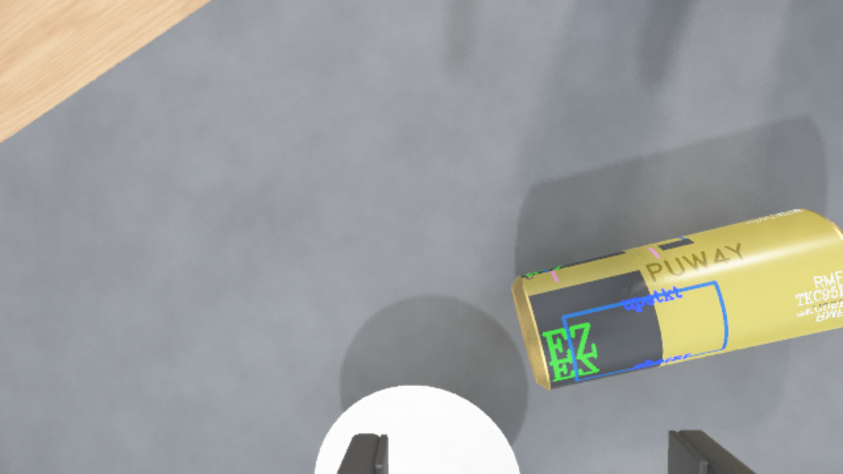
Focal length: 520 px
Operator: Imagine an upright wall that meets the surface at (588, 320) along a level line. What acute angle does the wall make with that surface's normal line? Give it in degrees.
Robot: 10°.
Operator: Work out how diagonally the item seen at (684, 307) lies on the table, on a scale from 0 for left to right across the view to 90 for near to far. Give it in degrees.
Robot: 14°.
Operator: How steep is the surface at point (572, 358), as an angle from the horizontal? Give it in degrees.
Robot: 21°.
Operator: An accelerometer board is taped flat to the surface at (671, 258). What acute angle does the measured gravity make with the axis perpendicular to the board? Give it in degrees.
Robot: 51°.
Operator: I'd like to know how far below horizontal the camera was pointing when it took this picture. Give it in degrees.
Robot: 84°.
